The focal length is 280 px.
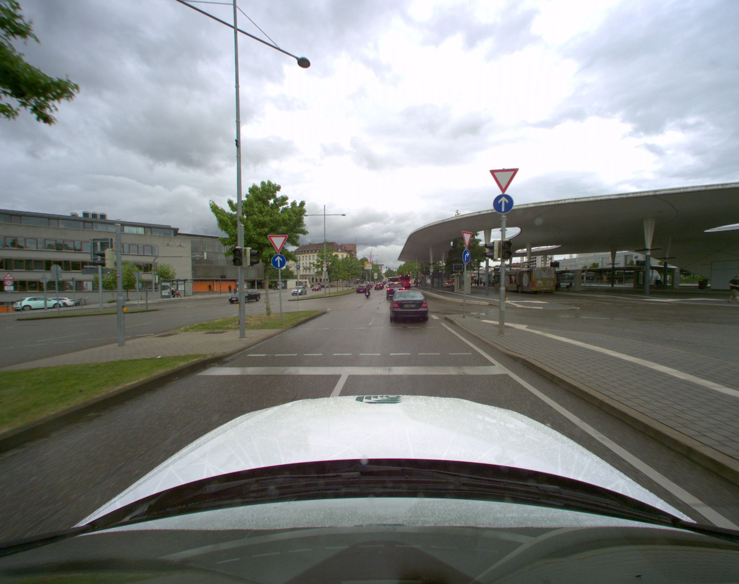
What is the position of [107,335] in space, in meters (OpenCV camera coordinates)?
(-9.99, 1.68, 10.36)

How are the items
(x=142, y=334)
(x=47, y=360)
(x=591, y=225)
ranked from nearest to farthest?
(x=47, y=360) → (x=142, y=334) → (x=591, y=225)

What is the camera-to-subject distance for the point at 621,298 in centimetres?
2108

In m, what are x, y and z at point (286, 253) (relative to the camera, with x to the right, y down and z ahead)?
(-4.38, -1.80, 13.64)

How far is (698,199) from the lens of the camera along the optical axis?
20.0 meters

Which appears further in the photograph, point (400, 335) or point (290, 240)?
point (290, 240)

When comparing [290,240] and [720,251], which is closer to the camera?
[290,240]

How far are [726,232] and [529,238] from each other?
21.9 meters

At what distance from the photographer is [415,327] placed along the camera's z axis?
33.4 ft

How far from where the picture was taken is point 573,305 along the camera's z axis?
16.6 meters

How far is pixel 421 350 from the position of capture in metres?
6.67

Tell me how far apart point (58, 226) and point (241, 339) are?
62.2 meters

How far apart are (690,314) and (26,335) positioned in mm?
27406

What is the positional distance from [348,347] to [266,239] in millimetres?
8264

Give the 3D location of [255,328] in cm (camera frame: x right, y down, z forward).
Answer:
(-465, 146, 1075)

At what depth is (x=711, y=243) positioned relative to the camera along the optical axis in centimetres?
3920

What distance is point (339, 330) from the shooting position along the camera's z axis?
9734mm

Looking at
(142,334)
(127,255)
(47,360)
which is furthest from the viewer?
(127,255)

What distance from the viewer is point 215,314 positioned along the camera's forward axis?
17.2 metres

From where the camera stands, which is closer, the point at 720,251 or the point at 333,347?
the point at 333,347

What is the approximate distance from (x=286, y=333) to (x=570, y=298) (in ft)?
74.5

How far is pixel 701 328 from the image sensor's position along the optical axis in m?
8.72

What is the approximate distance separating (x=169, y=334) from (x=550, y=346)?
12066mm
